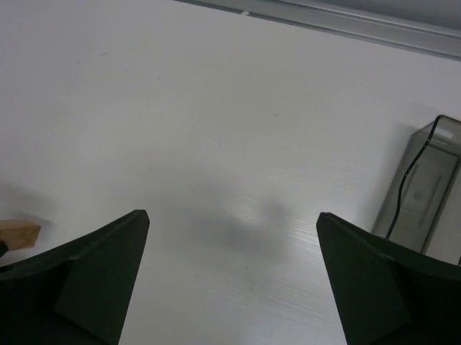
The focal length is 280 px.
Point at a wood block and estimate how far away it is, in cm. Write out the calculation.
Position in the image: (18, 233)
Edges: (20, 219), (20, 248)
Span in the image = 248 − 219 = 29 px
Physical span ≈ 3.6 cm
Depth = focal length × physical span / span in the image = 280 × 3.6 / 29 = 34.8 cm
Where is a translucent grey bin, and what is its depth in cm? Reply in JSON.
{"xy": [431, 177], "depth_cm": 36.0}
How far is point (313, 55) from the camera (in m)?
0.40
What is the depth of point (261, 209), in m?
0.39
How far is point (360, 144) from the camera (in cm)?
38.0
